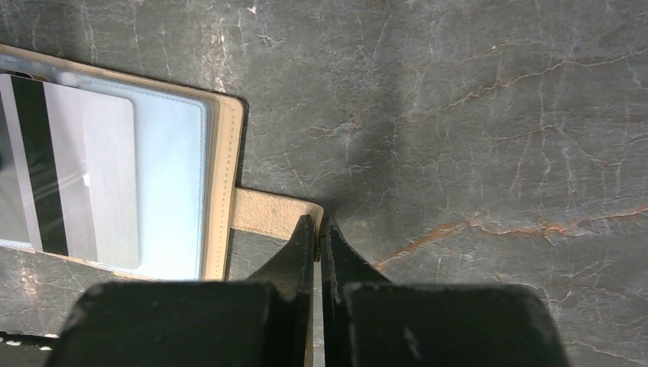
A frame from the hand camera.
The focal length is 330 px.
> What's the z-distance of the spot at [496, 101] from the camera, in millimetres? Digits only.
131
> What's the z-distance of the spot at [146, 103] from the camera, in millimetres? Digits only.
134
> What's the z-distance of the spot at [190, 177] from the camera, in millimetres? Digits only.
145
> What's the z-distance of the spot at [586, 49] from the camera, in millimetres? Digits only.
122
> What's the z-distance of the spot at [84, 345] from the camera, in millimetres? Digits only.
31
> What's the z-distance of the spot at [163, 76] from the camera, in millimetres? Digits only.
136
